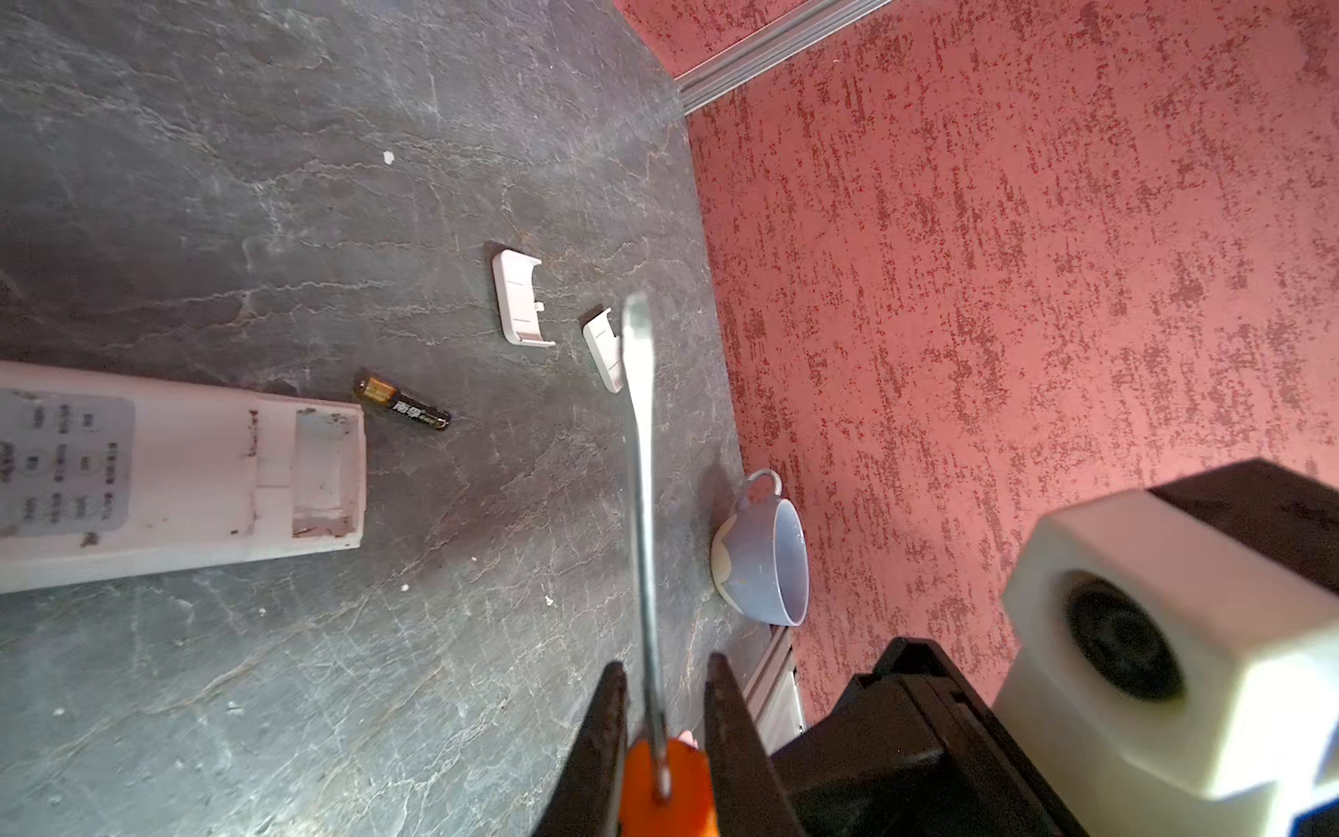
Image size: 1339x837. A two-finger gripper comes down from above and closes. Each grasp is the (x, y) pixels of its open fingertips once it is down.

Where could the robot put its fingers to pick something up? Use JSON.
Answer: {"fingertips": [[391, 439], [409, 378]]}

